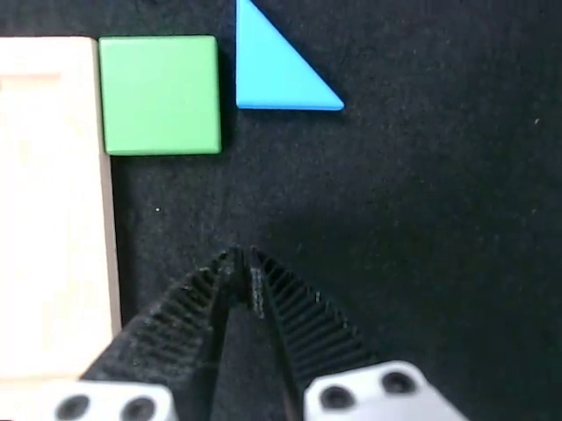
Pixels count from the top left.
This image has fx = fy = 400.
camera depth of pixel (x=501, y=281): 14 cm
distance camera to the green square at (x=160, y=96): 12 cm
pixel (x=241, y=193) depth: 14 cm
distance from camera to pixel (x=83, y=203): 13 cm
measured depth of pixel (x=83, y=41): 13 cm
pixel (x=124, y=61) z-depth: 12 cm
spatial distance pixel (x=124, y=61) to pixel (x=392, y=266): 11 cm
